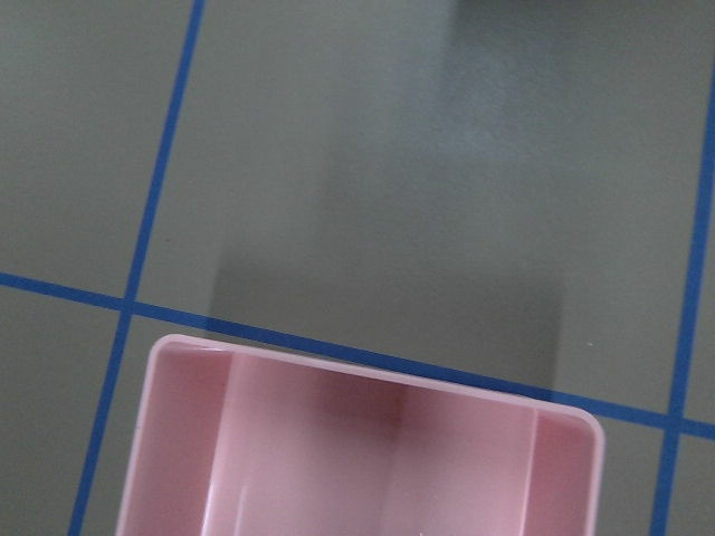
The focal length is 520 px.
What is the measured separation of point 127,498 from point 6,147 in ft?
1.066

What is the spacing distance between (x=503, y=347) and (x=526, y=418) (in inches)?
1.98

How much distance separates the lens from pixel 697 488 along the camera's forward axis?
34.3 centimetres

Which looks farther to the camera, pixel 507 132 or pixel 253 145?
pixel 253 145

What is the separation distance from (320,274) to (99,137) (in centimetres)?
22.0

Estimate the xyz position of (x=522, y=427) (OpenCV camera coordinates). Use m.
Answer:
(0.114, 0.112, 0.359)

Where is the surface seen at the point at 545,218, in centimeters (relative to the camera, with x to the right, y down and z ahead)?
(13.5, -3.5, 37.4)

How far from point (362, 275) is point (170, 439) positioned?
0.559ft

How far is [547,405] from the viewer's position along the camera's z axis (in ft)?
0.877

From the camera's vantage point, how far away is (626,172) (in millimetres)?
370

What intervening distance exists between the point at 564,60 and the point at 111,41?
36.8 cm

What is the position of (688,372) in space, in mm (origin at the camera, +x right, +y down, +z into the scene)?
(225, 72, 352)

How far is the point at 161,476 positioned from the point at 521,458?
0.779 feet

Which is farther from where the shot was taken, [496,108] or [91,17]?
[91,17]

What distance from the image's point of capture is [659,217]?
0.364 m

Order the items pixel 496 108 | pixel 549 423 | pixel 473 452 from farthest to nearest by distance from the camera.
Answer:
pixel 496 108, pixel 473 452, pixel 549 423

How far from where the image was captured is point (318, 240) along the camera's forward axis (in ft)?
1.293

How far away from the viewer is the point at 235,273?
1.312 ft

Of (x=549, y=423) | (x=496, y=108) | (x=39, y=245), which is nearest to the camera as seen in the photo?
(x=549, y=423)

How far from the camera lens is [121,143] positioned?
1.392ft

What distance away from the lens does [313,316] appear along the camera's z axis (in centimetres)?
38.9

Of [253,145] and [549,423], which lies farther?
[253,145]

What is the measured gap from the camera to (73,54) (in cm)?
43.9
